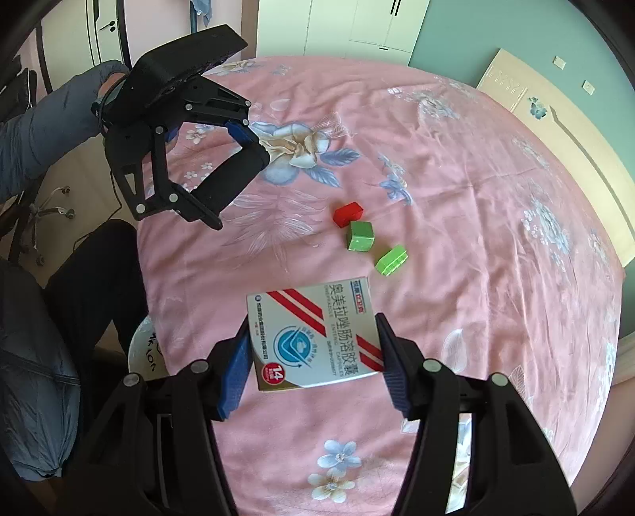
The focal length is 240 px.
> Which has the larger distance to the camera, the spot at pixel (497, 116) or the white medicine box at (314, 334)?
The spot at pixel (497, 116)
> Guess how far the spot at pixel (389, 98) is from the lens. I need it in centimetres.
62.9 centimetres
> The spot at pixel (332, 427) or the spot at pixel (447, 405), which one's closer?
The spot at pixel (447, 405)
